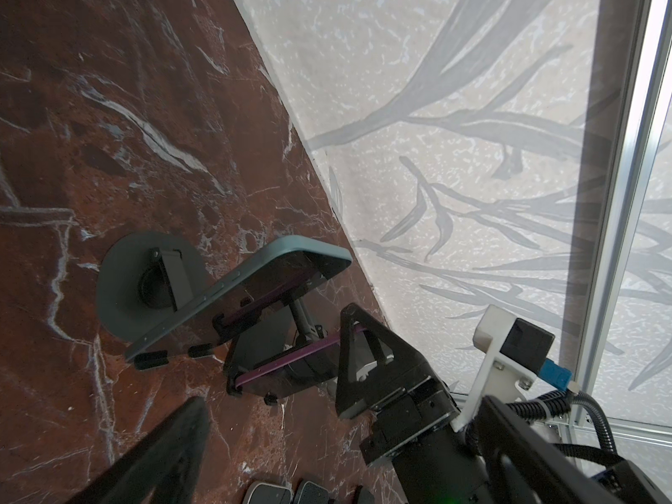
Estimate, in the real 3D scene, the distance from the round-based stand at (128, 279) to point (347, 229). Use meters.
They're about 0.394 meters apart.

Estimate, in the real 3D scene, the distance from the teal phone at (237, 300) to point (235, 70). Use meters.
They're about 0.279 meters apart.

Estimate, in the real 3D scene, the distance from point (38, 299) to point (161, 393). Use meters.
They're about 0.105 meters apart.

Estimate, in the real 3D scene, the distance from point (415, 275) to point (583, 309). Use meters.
They're about 0.287 meters apart.

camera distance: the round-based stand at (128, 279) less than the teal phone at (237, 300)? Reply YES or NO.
NO

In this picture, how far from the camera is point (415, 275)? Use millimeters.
Somewhere near 592 millimeters.

